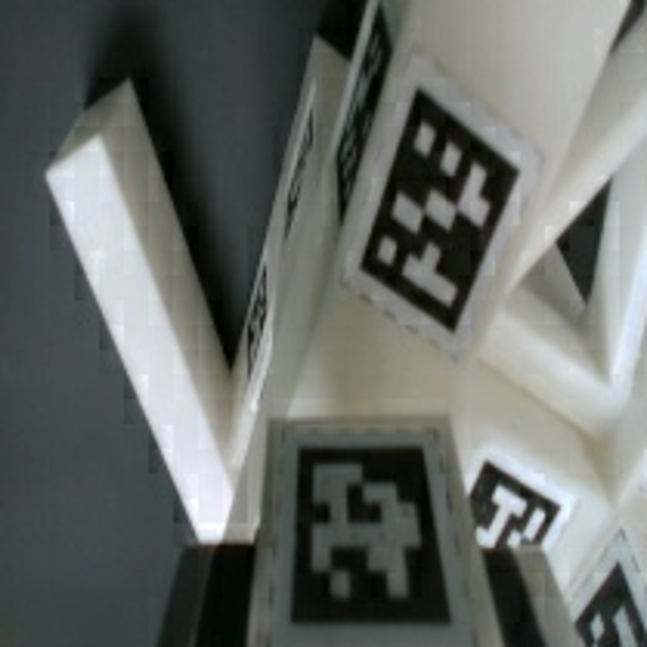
> What distance separates pixel (x=623, y=202) from pixel (x=617, y=295), in inches?
0.4 in
> What distance separates pixel (x=218, y=122) from pixel (x=289, y=78)?
[A] 2.1 in
[B] 1.1 in
B
> What distance separates pixel (x=88, y=564) from pixel (x=397, y=298)?
[A] 15.8 in
[B] 8.9 in
B
> Out of pixel (x=623, y=202) and pixel (x=289, y=78), which is closer in?
[A] pixel (x=289, y=78)
[B] pixel (x=623, y=202)
B
> Which is more close to camera, pixel (x=617, y=295) or pixel (x=218, y=122)?
[A] pixel (x=218, y=122)
[B] pixel (x=617, y=295)
B
> Camera-to-pixel (x=88, y=564) range?
[A] 4.1 in
[B] 2.6 in
[C] 6.4 in
[D] 10.0 in
D
